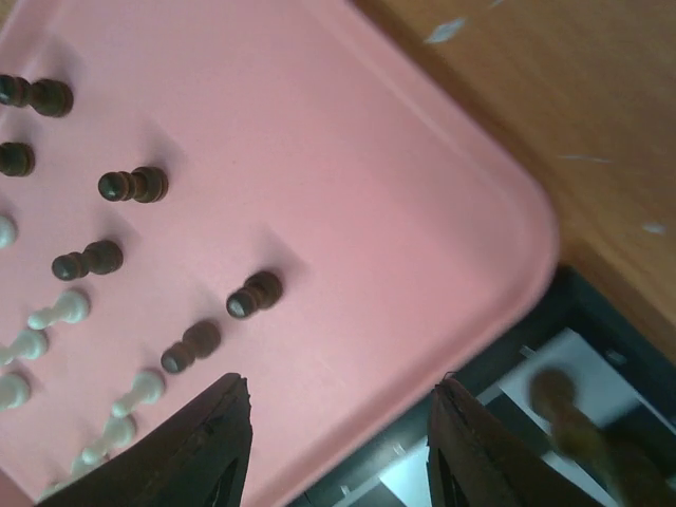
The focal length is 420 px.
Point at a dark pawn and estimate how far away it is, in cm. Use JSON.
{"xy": [101, 258], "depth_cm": 18.0}
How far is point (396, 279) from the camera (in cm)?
16.4
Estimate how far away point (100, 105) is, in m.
0.176
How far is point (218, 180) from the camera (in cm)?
17.1
